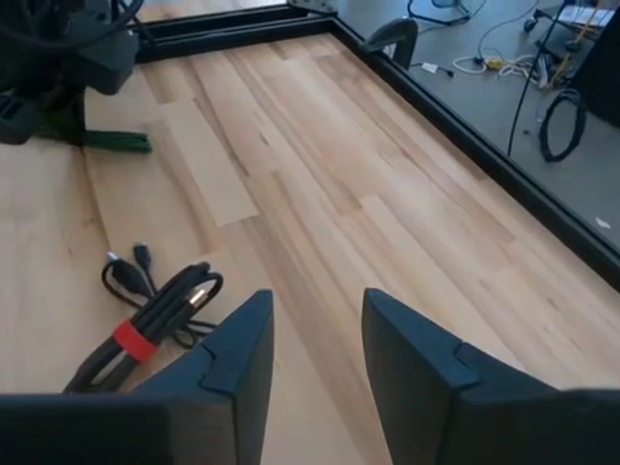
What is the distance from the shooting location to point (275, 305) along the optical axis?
0.330 metres

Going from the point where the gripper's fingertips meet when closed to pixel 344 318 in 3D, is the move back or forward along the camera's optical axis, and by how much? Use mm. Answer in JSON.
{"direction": "forward", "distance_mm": 221}

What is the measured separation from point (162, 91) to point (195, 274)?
1.036 feet

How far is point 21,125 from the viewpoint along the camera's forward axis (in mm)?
303

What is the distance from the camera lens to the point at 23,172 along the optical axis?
39.3 cm

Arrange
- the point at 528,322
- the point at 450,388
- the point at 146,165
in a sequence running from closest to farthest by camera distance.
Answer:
the point at 450,388
the point at 528,322
the point at 146,165

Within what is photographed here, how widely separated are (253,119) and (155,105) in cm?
11.9

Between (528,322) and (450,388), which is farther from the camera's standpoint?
(528,322)

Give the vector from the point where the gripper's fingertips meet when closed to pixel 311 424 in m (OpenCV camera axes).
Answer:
(-0.002, 0.107, 0.166)

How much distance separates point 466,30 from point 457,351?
10.475ft

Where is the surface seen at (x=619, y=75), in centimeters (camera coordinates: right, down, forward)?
(144.6, -73.5, 204.8)

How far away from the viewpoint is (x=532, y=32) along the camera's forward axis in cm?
284.5

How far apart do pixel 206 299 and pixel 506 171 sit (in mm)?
339

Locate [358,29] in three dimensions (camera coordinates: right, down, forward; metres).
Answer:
(0.071, -0.303, 0.629)

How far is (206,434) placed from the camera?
0.127 feet

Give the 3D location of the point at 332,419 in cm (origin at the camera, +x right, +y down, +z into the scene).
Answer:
(1.5, 12.5, 27.9)

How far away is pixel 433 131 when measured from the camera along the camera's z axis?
51.0cm

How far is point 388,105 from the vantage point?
1.761 feet

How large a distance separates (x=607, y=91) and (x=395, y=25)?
2.058m

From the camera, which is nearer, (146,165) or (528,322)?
(528,322)

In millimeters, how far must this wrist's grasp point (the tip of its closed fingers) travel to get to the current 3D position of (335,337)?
218

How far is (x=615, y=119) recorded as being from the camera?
2.126 metres

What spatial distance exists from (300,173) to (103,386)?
0.882 ft

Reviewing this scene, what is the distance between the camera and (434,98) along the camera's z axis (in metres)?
0.526

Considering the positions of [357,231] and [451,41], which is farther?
[451,41]

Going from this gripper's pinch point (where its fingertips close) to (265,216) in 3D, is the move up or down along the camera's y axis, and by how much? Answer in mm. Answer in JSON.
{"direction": "up", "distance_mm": 34}

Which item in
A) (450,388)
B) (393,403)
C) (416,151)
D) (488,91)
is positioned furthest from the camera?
(488,91)
